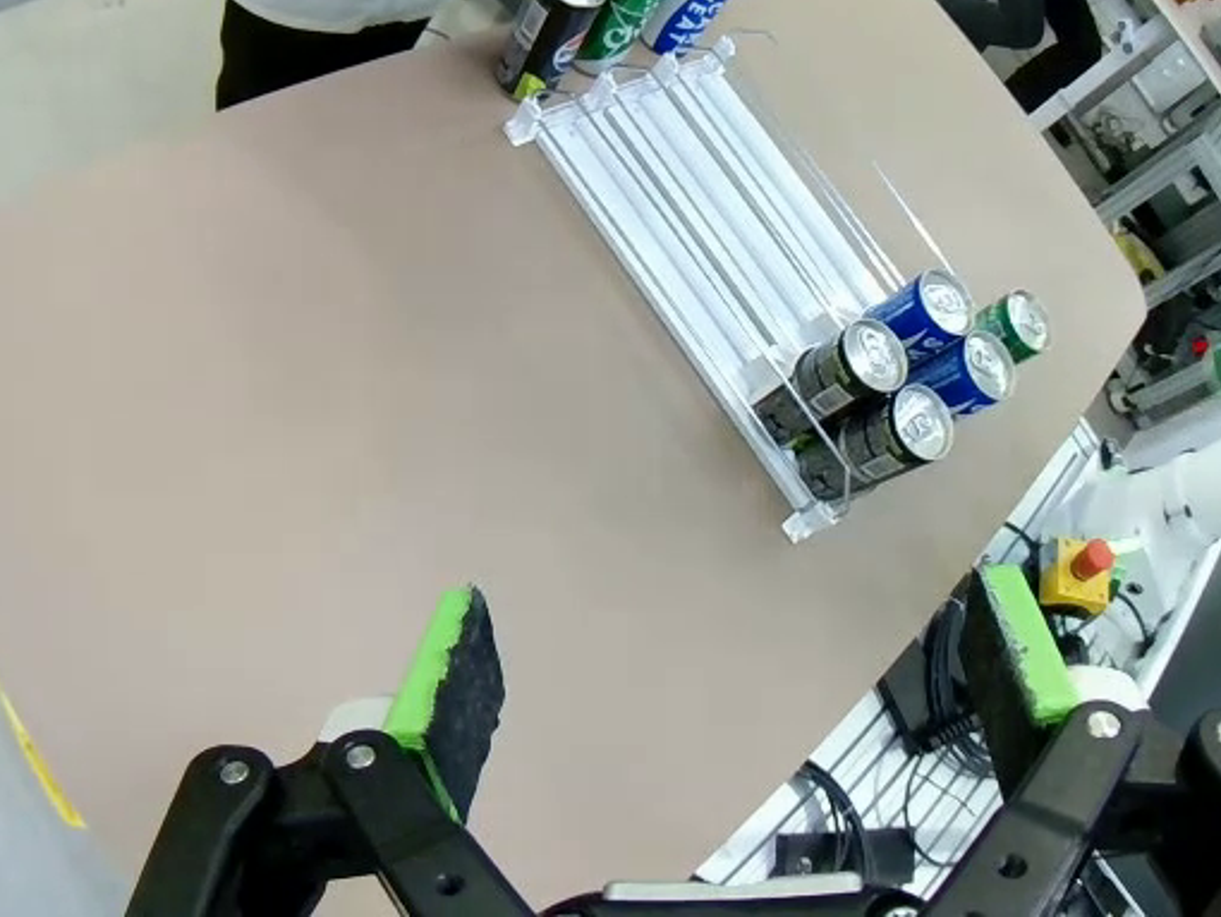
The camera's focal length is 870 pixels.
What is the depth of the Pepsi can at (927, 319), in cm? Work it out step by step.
Physical size ≈ 5.1 cm
Opposite edges: (906, 287), (947, 349)
Apparent size = √((947 - 906)² + (349 - 287)²) = 74 px
Distance = focal length · physical size / apparent size = 870 · 5.1 / 74 = 60.0 cm
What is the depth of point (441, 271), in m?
0.57
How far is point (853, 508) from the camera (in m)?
0.66
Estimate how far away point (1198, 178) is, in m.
2.50
